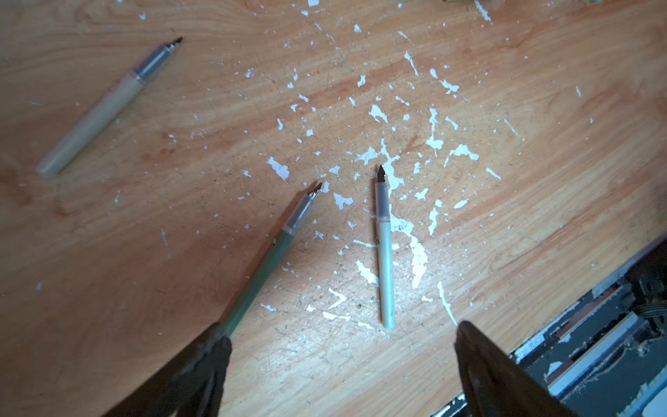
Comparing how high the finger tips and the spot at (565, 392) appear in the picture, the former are higher.
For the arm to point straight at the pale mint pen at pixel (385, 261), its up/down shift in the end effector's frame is 4 cm down.
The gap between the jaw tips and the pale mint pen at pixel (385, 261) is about 10 cm.
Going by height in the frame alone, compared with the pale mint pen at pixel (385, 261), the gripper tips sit lower.
